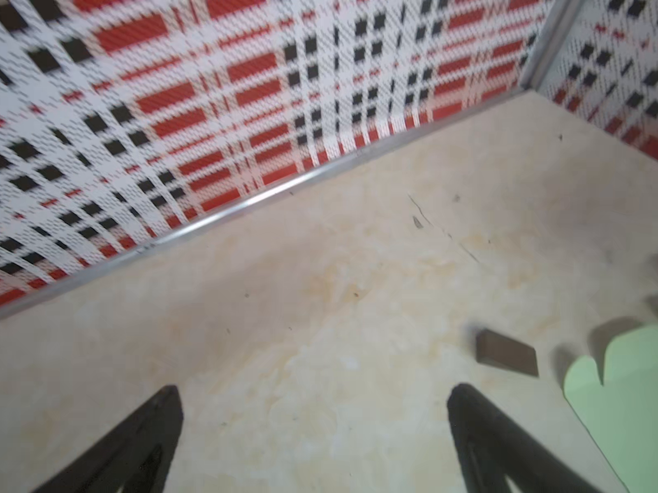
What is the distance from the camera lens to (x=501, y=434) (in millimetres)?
74

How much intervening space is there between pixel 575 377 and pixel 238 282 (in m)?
0.399

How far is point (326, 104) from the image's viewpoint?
1.512ft

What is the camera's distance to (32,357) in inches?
13.58

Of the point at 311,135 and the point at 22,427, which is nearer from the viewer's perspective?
the point at 22,427

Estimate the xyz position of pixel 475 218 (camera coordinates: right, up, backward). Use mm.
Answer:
(212, 38, -417)

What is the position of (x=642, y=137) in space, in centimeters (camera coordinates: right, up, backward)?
(54.0, 17.8, -50.6)

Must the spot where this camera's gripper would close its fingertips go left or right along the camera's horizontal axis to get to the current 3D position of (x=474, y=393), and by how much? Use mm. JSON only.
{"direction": "right", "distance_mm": 51}

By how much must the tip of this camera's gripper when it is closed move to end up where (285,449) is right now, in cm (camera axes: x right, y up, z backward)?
(-4.0, -14.3, -18.8)

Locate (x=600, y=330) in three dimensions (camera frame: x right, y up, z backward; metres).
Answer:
(0.303, -0.088, -0.328)

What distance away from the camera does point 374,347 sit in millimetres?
331

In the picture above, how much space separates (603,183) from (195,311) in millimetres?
616

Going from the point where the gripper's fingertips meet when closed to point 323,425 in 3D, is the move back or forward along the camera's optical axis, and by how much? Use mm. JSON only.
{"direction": "forward", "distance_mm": 198}

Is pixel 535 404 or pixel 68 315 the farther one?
pixel 68 315

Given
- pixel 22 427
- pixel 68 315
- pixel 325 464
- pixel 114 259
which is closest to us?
pixel 325 464

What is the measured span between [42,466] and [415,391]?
40.4cm

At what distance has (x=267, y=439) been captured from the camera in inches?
11.32

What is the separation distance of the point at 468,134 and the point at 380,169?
0.177 meters

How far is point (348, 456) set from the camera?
0.278 metres

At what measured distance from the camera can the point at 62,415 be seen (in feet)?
1.009

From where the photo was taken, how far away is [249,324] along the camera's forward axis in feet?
1.154

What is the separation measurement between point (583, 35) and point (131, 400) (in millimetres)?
887

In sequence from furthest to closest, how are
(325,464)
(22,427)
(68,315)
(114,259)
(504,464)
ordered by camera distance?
1. (114,259)
2. (68,315)
3. (22,427)
4. (325,464)
5. (504,464)

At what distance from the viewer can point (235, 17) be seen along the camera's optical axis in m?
0.314

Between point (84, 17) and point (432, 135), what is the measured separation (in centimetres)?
50.1

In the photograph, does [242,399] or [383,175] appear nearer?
[242,399]

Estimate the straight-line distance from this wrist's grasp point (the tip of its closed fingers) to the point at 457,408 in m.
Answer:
0.047
